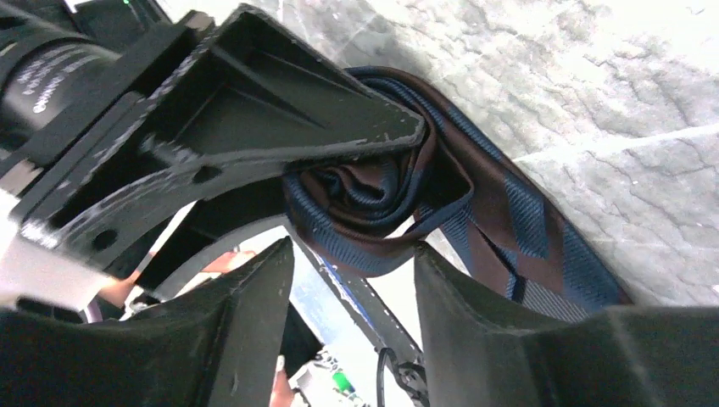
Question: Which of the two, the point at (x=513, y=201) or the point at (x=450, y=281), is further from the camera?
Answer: Given the point at (x=513, y=201) and the point at (x=450, y=281), the farther one from the lens is the point at (x=513, y=201).

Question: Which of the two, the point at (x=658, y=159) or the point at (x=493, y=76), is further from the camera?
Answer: Given the point at (x=658, y=159) and the point at (x=493, y=76), the farther one from the lens is the point at (x=493, y=76).

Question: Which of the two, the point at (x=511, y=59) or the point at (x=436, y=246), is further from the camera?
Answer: Given the point at (x=511, y=59) and the point at (x=436, y=246), the farther one from the lens is the point at (x=436, y=246).

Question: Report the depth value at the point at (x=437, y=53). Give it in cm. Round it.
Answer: In camera coordinates, the point at (x=437, y=53) has a depth of 14 cm.

